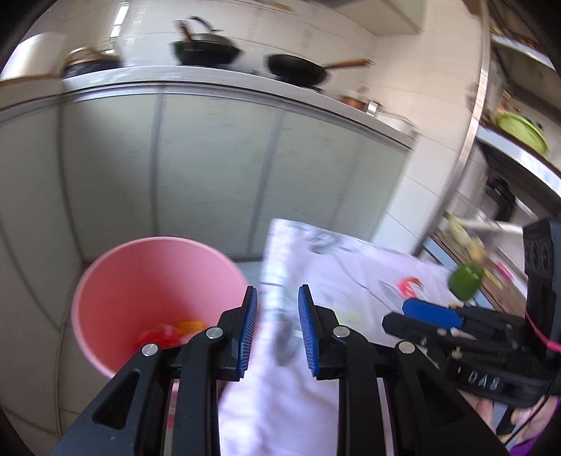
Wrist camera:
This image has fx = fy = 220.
Is the surface at <272, 124> farther from the camera than the surface at <386, 341>?
yes
Tell me whether the surface at <414, 262> is closer to the camera than the surface at <98, 181>.
yes
As seen in the photo, which lies farther from the camera: the surface at <229, 157> or the surface at <130, 135>?
the surface at <229, 157>
Find the distance between the surface at <147, 92> and the surface at <229, 157>. Roughly is fine. Say it as you would aloud.
fourteen inches
Distance from the surface at <130, 135> to the surface at <414, 262>? Roughly is fine. Say it as you would aloud.
thirty-three inches
Compute the depth of the surface at <147, 92> in camera coordinates. Roughly is fine. Say it as you would aloud.
seventeen inches
Between the surface at <272, 124> and the surface at <386, 341>, how far is it? Roughly is fine. Say it as you would aloud.
twenty-seven inches
